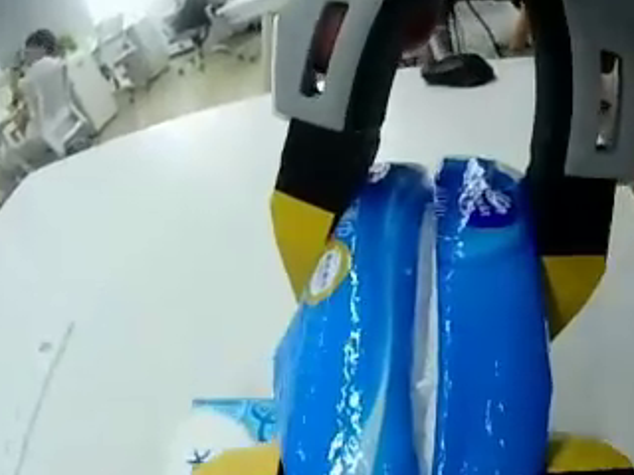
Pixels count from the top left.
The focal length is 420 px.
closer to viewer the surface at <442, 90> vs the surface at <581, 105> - The surface at <581, 105>
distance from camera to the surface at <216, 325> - 33.3 centimeters
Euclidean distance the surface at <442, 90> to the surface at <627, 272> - 35.2 centimeters
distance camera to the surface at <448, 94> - 49.8 centimeters
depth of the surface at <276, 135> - 54.0 centimeters
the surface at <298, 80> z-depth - 10.8 centimeters
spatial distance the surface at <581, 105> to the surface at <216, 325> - 30.6 centimeters
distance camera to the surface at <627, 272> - 24.3 centimeters
